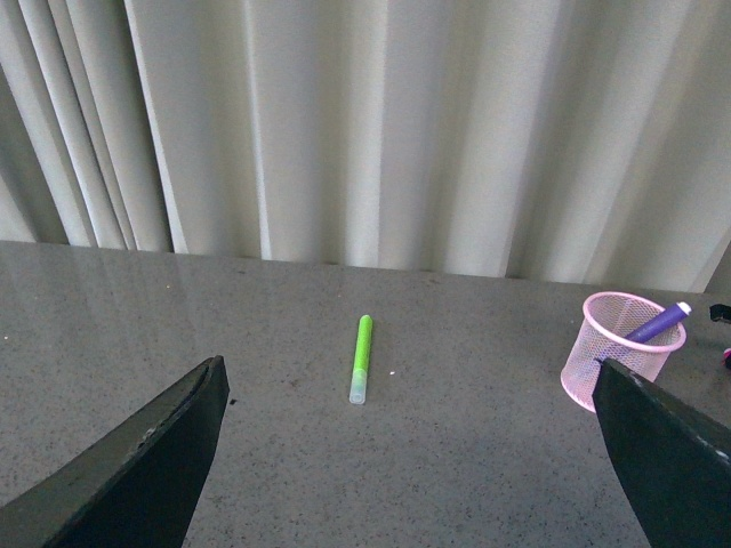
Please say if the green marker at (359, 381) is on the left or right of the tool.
left
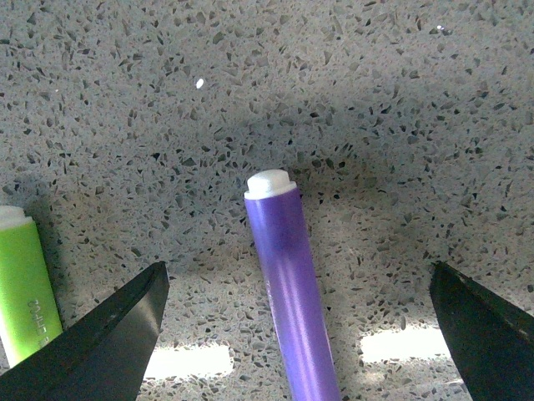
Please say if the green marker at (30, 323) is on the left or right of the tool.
left
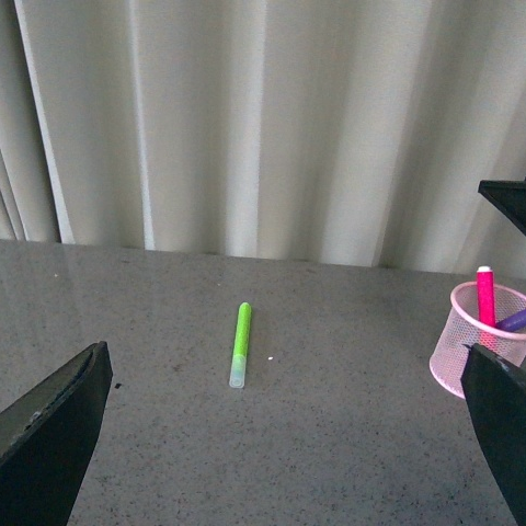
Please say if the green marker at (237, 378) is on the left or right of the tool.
left
